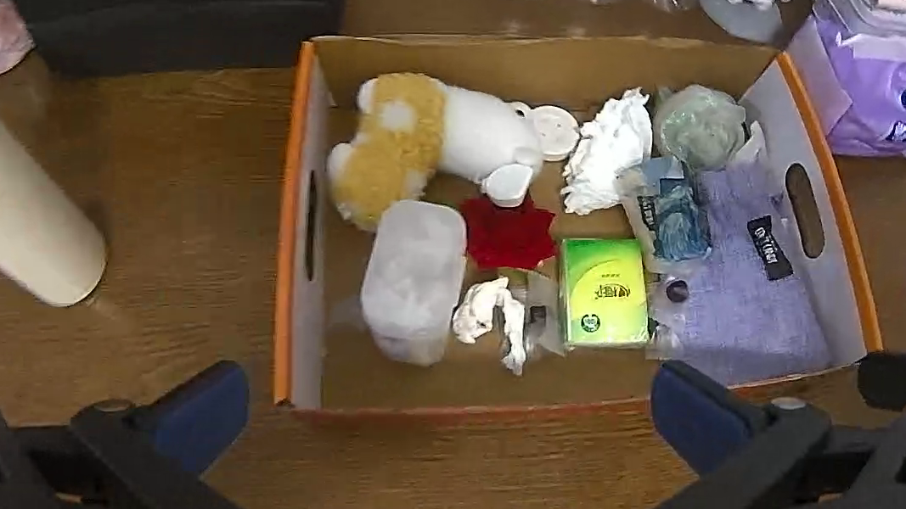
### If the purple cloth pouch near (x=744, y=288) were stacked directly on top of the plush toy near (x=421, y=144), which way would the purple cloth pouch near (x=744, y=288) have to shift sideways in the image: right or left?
left

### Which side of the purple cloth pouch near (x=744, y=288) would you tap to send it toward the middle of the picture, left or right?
right

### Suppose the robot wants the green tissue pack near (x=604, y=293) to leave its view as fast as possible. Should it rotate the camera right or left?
left

